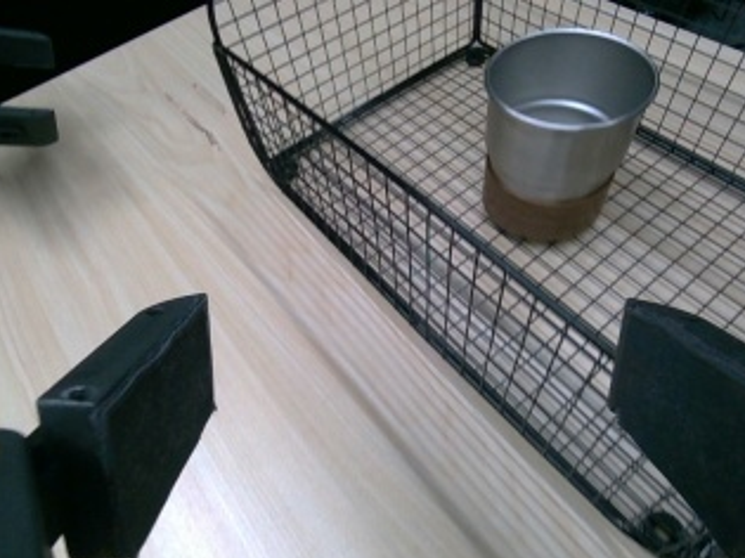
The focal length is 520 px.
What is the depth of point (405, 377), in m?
0.266
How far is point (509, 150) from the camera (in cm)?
25.0
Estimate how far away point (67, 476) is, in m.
0.063
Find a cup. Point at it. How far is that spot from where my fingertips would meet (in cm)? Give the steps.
Where the fingertips would meet: pixel (401, 313), depth ≈ 11.2 cm
Cup: pixel (568, 76), depth ≈ 28.2 cm
Ahead = object depth − fingertip depth = 28.2 − 11.2 = 17.0 cm
Right of the fingertips ≈ 10.6 cm
Down from the fingertips ≈ -12.1 cm
Straight-line distance = √(ahead² + right² + down²) = √(17.0² + 10.6² + (-12.1)²) = 23.4 cm
